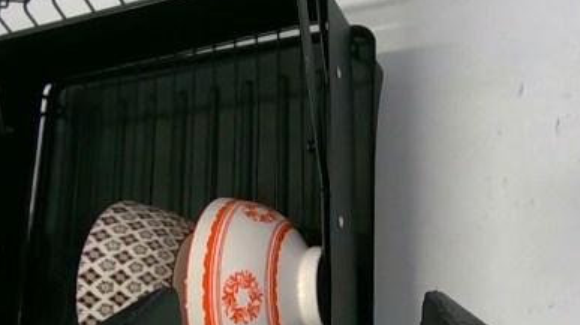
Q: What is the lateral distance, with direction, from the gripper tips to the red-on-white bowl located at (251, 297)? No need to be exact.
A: 29 mm left.
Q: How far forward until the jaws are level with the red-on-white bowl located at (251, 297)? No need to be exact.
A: 86 mm forward.
